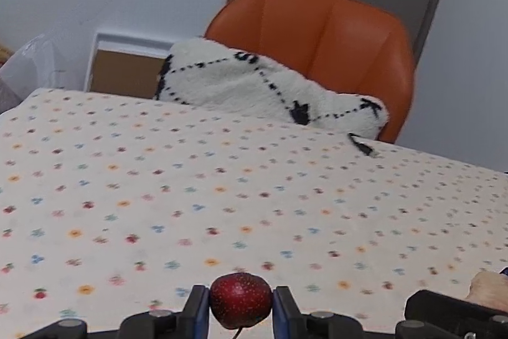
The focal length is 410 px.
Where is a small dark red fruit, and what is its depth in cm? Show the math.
Location: (240, 300)
Endpoints: (231, 273), (250, 327)
Size in the image = sqrt((250 - 231)^2 + (327 - 273)^2) = 57 px
True size ≈ 2.1 cm
Depth = focal length * true size / size in the image = 410 * 2.1 / 57 = 15.1 cm
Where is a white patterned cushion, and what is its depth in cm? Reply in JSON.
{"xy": [269, 89], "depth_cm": 79.0}
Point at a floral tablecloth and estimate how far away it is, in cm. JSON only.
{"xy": [147, 205], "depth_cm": 28.6}
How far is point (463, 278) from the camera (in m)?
0.299
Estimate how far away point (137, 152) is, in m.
0.344
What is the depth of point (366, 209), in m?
0.356
